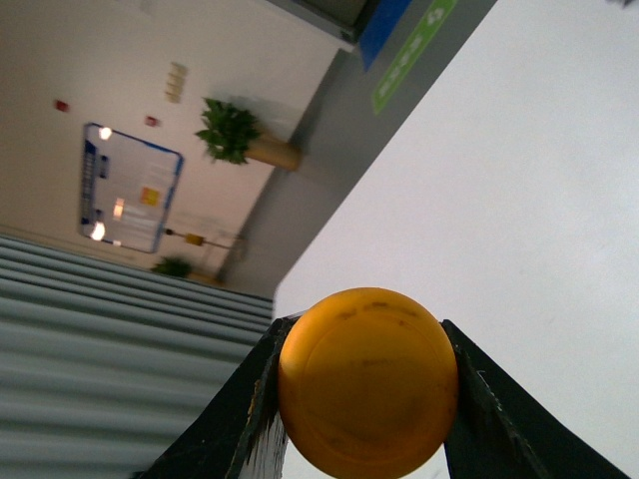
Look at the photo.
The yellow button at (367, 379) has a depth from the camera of 8 cm.
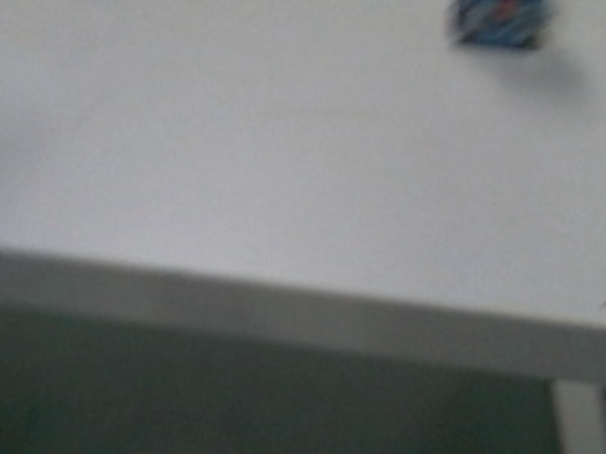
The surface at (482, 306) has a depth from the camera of 24 cm.
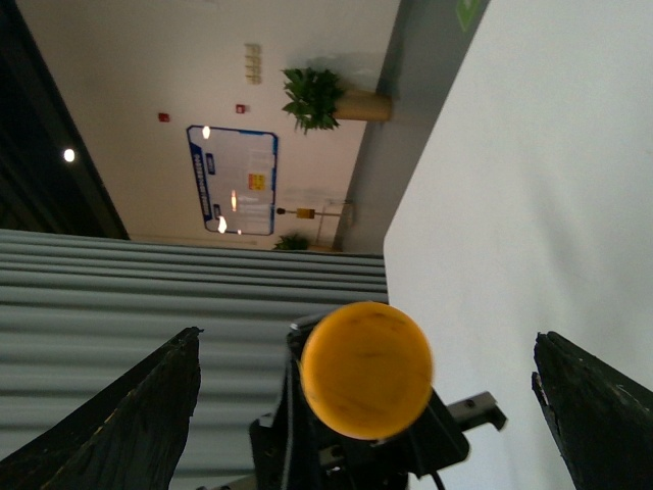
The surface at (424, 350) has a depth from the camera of 13 cm.
